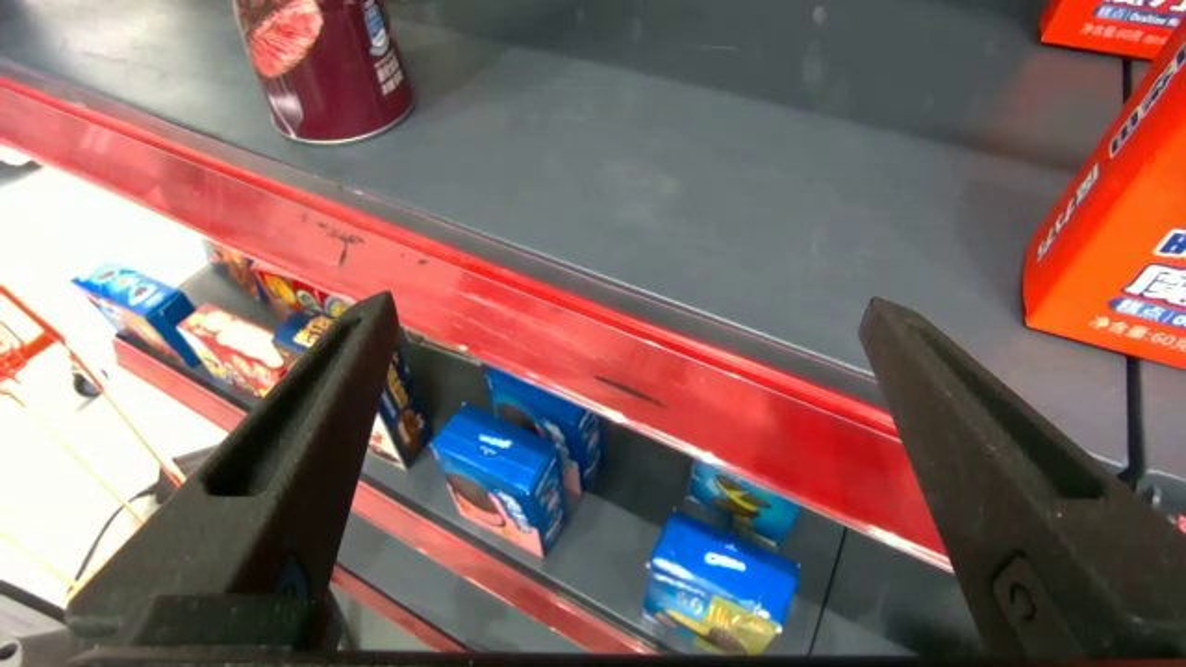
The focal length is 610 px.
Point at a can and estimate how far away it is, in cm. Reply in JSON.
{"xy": [323, 52], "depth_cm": 24.4}
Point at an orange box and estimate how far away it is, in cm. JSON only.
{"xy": [1105, 256], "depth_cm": 16.4}
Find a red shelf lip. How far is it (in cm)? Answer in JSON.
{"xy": [458, 556], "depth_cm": 59.5}
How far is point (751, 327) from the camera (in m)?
0.196
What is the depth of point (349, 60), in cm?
25.0
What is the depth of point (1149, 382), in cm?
17.5
